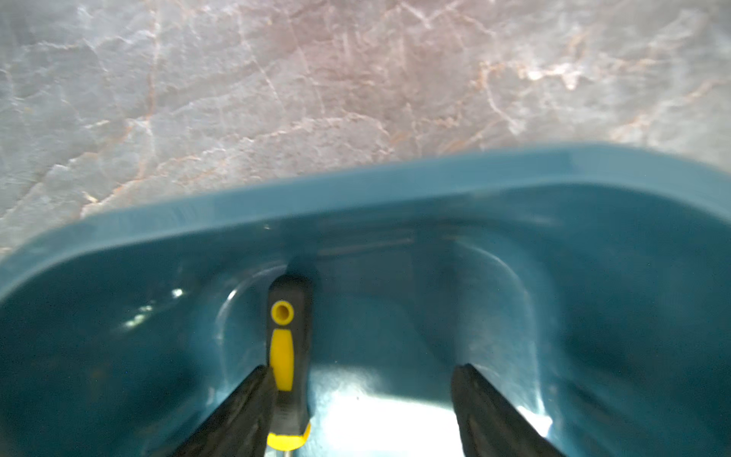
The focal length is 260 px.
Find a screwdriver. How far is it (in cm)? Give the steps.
Position in the image: (290, 289)
Edge pixels: (268, 365), (308, 366)
Size in pixels = √((308 - 268)² + (366 - 365)²) = 40 px
Physical size ≈ 1.4 cm
Depth = focal length × physical size / size in pixels = 260 × 1.4 / 40 = 9.1 cm
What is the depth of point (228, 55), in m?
0.107
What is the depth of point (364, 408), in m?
0.101
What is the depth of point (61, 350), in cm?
5.9
